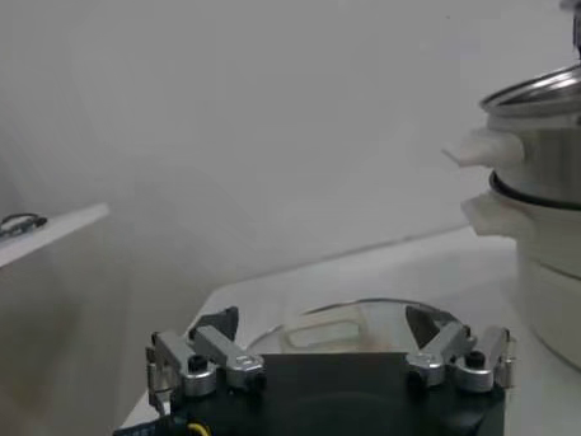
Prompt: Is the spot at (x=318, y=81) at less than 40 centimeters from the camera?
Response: no

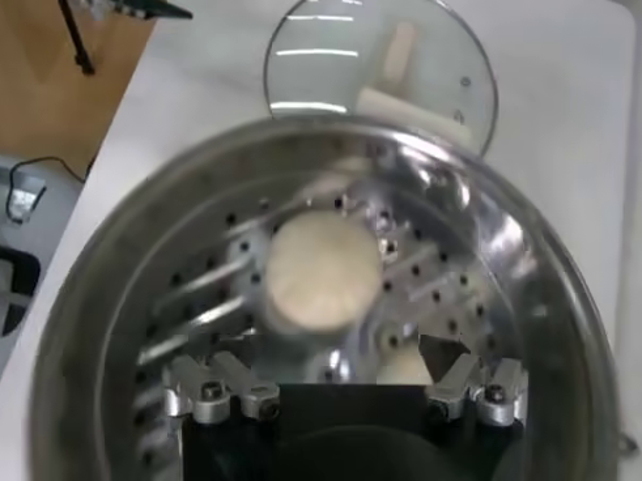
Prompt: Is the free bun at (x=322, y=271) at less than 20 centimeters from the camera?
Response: no

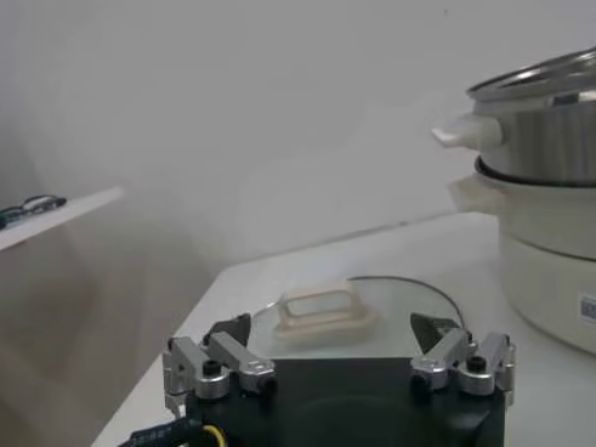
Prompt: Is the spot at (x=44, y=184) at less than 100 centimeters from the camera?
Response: yes

